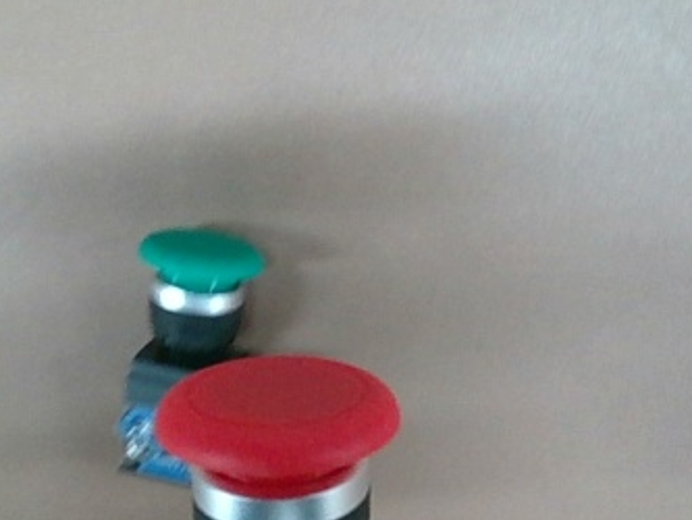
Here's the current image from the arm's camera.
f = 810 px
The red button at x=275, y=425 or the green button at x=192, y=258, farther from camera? the green button
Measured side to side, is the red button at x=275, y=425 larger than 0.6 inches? yes
